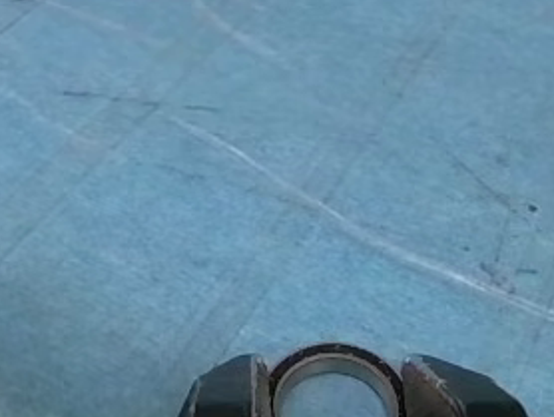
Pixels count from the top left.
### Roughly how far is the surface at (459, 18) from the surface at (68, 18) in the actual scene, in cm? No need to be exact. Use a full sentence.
The distance of the surface at (459, 18) from the surface at (68, 18) is about 8 cm.

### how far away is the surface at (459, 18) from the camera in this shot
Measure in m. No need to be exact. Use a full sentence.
The estimated depth of the surface at (459, 18) from the camera is 0.18 m.

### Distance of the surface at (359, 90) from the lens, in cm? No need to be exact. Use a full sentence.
Measured from the camera, the surface at (359, 90) is 16 cm away.

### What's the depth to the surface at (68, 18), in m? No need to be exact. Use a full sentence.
The range from the camera to the surface at (68, 18) is 0.17 m.

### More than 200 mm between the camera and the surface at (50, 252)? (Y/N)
N

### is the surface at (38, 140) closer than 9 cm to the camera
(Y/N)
N

